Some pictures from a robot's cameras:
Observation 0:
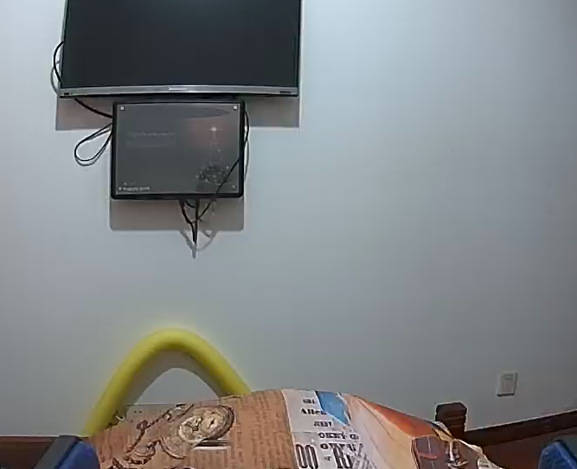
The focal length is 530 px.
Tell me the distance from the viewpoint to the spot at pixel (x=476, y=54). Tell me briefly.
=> Looks like 1.78 metres.
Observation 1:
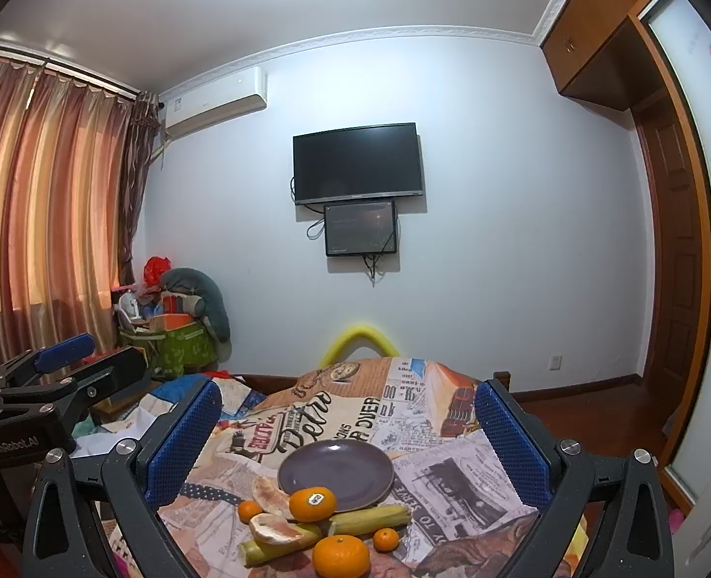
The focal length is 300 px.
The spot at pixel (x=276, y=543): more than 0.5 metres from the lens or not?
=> no
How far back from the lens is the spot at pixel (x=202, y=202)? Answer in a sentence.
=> The camera is 1.85 metres from the spot at pixel (x=202, y=202).
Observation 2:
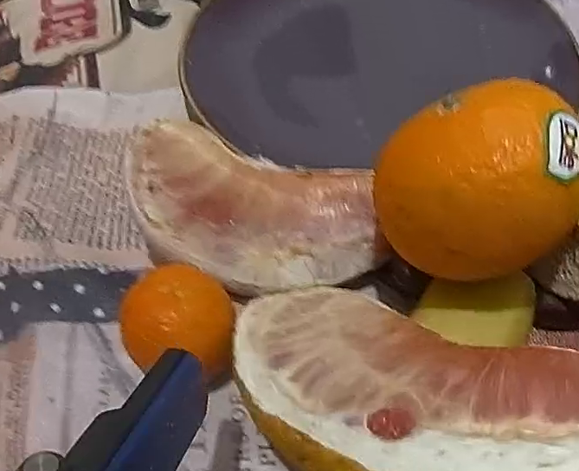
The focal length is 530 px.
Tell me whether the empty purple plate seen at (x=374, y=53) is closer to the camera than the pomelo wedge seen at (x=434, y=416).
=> no
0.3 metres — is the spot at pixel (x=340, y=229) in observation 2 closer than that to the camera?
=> yes
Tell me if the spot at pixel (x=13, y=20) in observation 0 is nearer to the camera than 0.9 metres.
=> no
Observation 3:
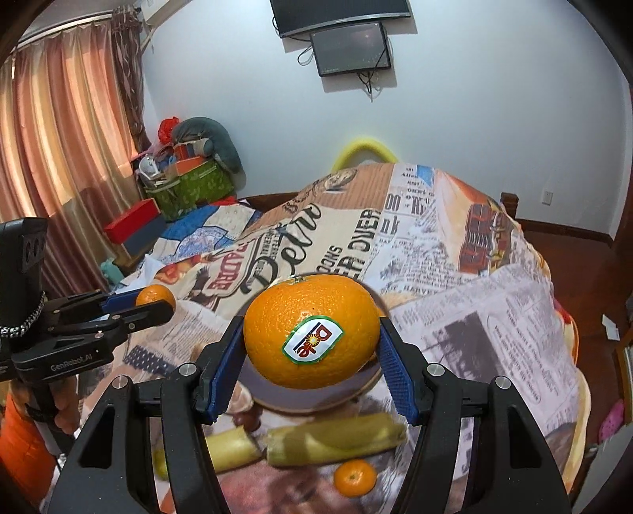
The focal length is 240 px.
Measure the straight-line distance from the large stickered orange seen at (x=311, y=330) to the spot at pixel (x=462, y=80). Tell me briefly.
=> 1.47 metres
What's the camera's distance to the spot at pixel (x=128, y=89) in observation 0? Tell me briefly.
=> About 1.49 metres.
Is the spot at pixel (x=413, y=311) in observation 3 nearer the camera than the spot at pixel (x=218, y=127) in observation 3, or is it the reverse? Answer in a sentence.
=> The spot at pixel (x=413, y=311) in observation 3 is closest.
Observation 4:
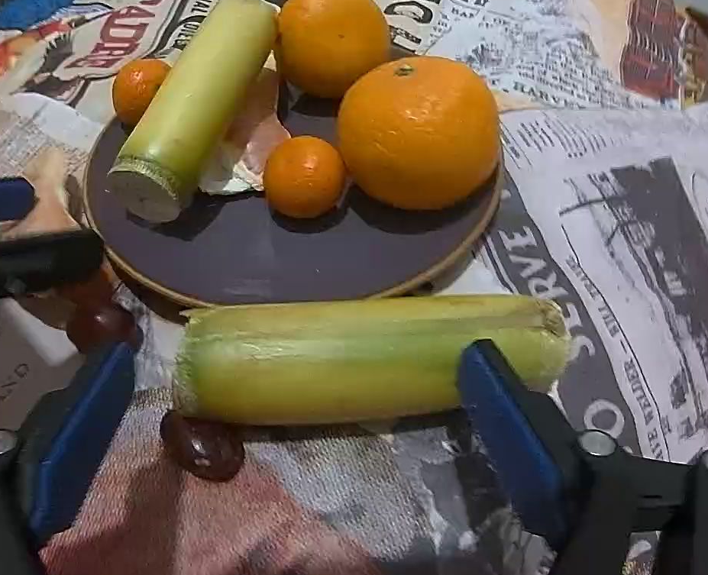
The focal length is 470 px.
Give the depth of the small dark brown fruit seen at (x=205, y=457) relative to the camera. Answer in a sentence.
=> It's roughly 0.13 metres from the lens.
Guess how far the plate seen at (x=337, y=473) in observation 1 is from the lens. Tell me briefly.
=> About 0.45 metres from the camera.
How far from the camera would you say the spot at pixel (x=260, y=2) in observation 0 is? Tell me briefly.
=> Around 1.55 metres.
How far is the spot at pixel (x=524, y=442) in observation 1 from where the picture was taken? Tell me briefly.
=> Roughly 0.07 metres.
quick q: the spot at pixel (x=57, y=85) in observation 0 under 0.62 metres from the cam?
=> no
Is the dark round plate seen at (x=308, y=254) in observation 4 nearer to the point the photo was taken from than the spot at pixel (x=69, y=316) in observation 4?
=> no
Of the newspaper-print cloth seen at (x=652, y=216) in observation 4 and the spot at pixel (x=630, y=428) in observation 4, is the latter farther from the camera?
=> no
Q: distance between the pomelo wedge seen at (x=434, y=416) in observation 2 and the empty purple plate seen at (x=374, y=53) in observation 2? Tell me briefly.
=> Estimated: 0.20 metres.
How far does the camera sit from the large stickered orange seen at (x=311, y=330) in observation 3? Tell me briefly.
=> Approximately 0.08 metres.
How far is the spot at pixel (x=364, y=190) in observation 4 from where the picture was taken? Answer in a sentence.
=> It's about 0.18 metres away.
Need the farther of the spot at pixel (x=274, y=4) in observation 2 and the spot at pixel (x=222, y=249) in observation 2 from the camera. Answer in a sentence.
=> The more distant is the spot at pixel (x=274, y=4) in observation 2.
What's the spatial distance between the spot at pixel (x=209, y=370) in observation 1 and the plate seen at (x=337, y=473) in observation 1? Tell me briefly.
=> Somewhere around 1.74 metres.
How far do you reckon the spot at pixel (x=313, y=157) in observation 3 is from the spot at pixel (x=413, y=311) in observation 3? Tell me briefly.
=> About 1.39 metres, straight-line.
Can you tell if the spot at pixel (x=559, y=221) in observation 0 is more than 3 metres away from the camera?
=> no
